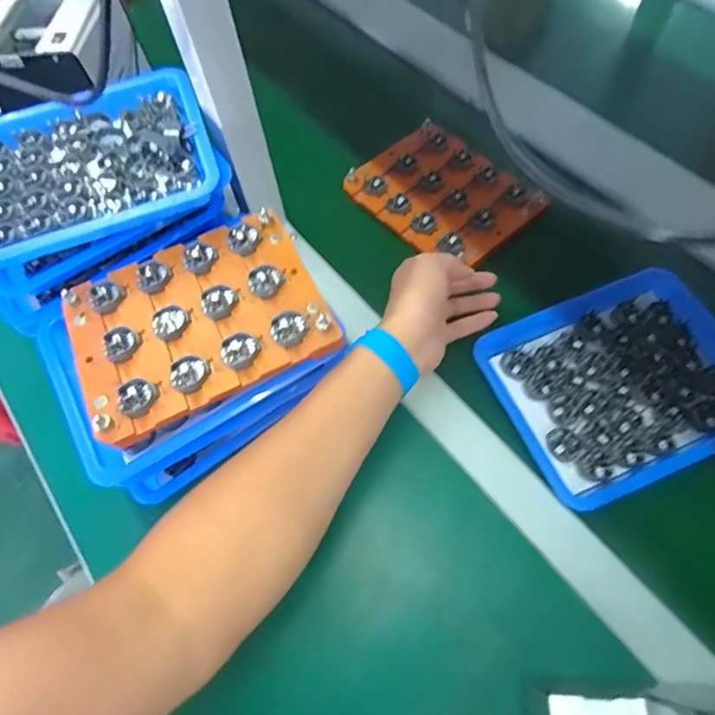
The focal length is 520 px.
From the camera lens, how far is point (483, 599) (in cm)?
38.6

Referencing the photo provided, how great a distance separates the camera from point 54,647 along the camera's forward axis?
0.843 ft

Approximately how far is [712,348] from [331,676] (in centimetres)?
43.1

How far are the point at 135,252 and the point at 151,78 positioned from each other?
168mm

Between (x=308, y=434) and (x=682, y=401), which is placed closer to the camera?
(x=308, y=434)

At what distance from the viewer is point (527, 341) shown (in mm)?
491

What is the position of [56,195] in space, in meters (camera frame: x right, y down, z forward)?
(-0.255, -0.138, 0.440)

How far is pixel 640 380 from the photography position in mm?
469

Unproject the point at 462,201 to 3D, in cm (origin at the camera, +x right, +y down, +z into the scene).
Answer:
(11.7, -17.4, 57.6)

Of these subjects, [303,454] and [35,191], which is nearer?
[303,454]

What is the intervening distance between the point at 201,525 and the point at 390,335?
0.193 meters

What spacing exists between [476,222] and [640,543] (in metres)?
0.388

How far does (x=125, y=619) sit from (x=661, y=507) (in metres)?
0.534

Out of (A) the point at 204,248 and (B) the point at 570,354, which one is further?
(B) the point at 570,354

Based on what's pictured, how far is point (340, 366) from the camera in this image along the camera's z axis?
39.8 cm

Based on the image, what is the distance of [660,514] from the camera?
1.828ft

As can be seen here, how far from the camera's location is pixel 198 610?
30.7cm

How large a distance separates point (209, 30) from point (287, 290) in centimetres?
20.6

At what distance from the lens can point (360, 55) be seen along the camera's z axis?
3.474 ft

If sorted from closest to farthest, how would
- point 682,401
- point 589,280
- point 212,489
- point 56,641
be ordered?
point 56,641 → point 212,489 → point 682,401 → point 589,280

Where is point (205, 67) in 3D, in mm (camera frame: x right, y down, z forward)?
(-122, -233, 416)

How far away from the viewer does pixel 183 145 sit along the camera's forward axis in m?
0.448

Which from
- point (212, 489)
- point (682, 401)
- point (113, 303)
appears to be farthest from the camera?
point (682, 401)
